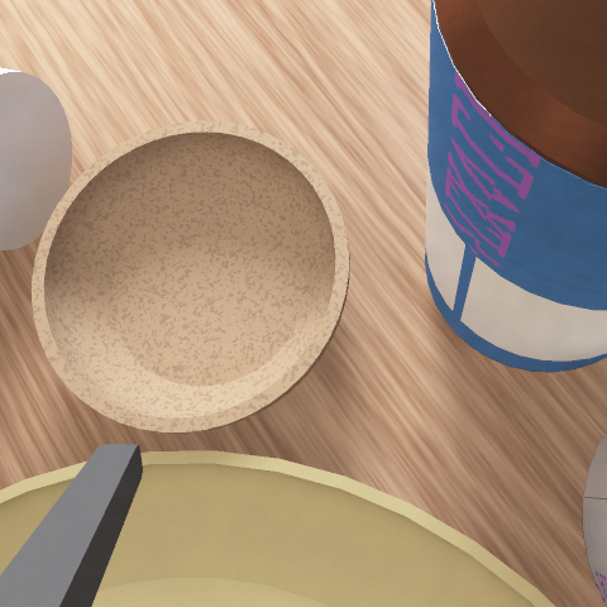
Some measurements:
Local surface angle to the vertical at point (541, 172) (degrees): 0°
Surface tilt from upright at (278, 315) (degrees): 90°
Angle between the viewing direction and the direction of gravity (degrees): 18°
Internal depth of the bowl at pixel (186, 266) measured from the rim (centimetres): 1.9 centimetres
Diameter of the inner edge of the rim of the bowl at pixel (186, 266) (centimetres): 8.2 centimetres
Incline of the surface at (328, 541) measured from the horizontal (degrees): 19°
